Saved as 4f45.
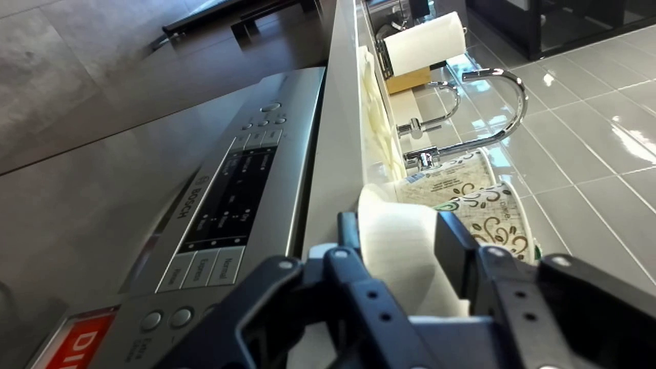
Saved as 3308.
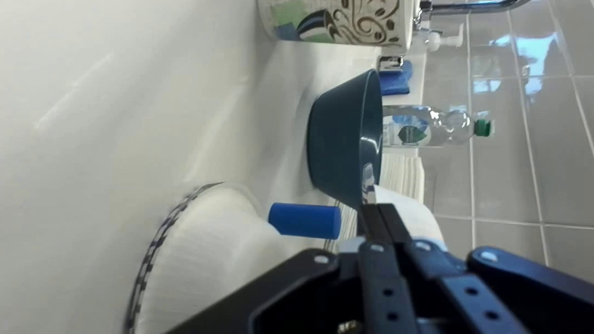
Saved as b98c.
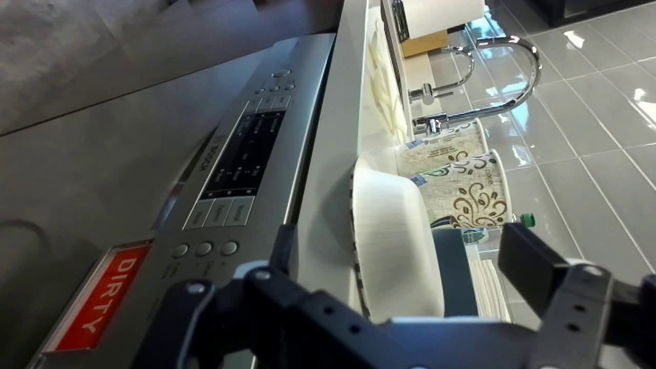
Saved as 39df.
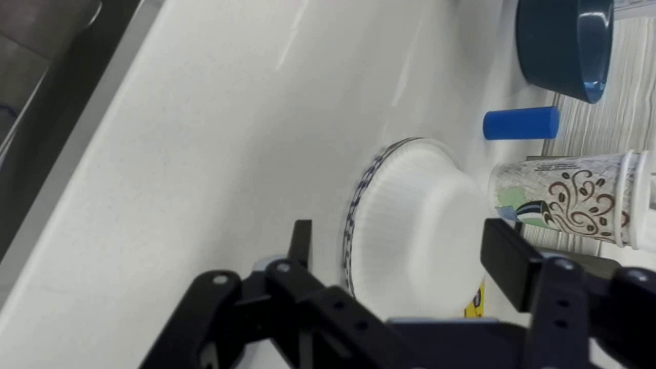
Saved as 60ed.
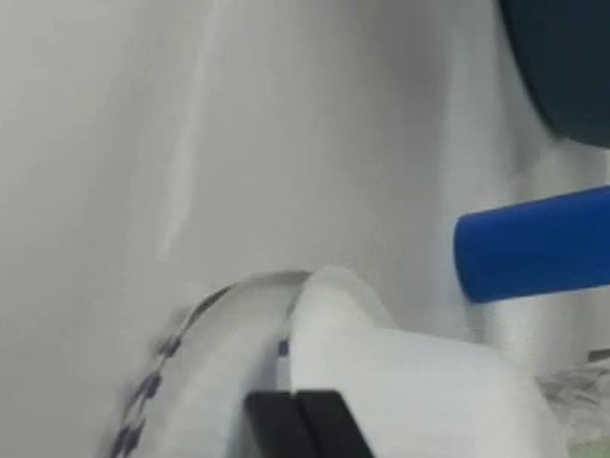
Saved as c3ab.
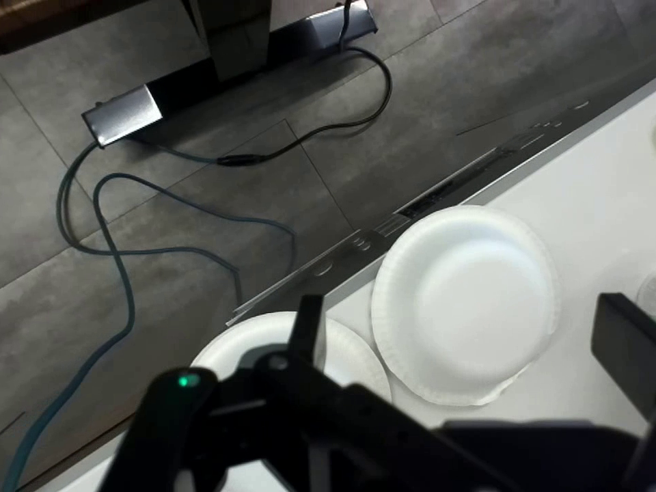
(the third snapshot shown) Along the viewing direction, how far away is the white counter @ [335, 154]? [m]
The scene depth at the white counter @ [335, 154] is 0.289 meters.
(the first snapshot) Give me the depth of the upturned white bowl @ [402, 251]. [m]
The upturned white bowl @ [402, 251] is at a depth of 0.184 meters.
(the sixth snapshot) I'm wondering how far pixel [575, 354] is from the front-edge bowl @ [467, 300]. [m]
Straight-line distance, the front-edge bowl @ [467, 300] to pixel [575, 354]: 0.131 meters.
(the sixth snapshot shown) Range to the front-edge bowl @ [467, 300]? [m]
Judging by eye, the front-edge bowl @ [467, 300] is 0.336 meters from the camera.
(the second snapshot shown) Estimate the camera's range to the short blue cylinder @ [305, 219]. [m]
The short blue cylinder @ [305, 219] appears at a camera distance of 0.350 meters.
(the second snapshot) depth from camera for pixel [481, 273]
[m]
The z-distance from the camera to pixel [481, 273] is 0.114 meters.
